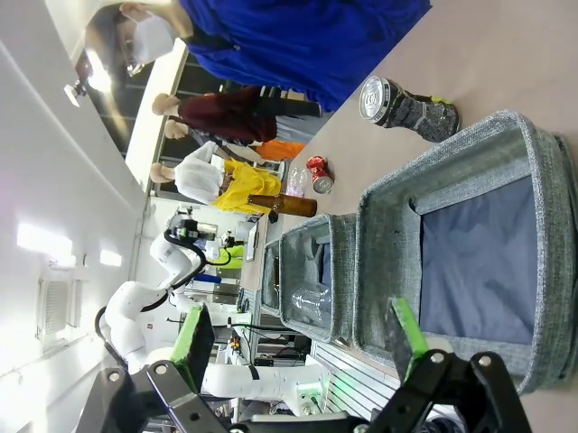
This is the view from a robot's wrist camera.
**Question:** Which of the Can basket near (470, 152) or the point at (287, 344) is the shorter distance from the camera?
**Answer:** the Can basket near (470, 152)

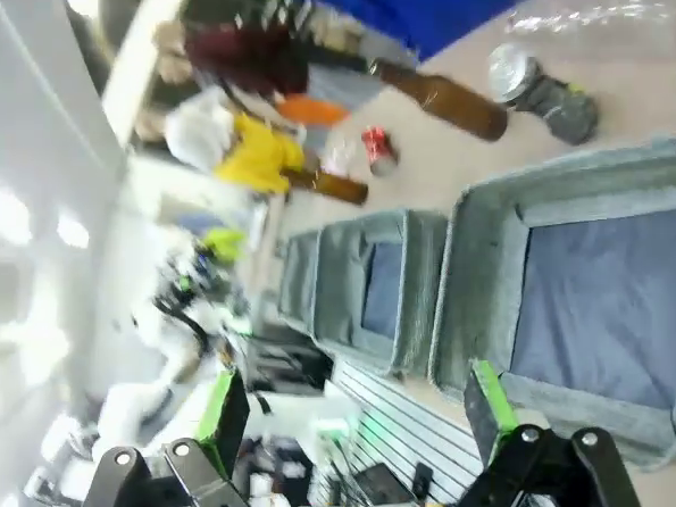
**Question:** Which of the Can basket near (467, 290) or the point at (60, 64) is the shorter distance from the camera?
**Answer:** the Can basket near (467, 290)

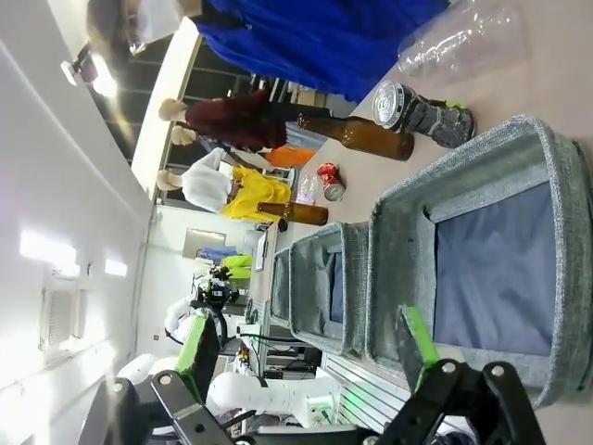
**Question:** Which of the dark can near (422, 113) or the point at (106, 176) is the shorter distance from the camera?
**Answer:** the dark can near (422, 113)

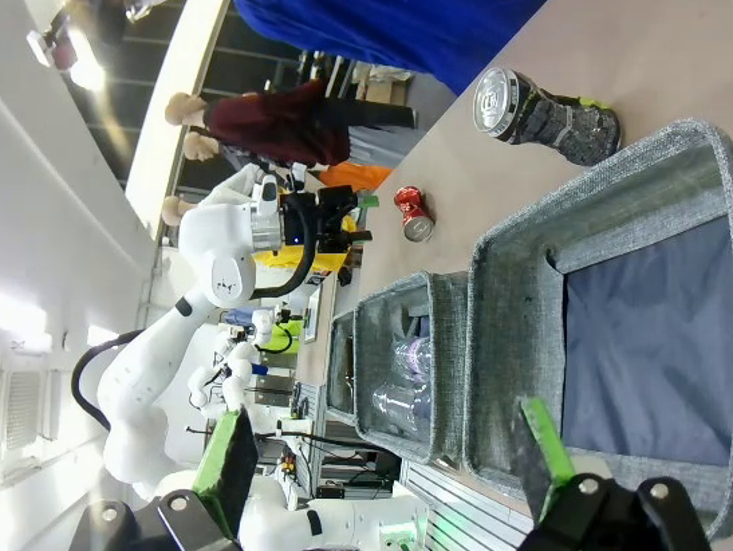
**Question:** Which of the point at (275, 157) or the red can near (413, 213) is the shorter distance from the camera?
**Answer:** the red can near (413, 213)

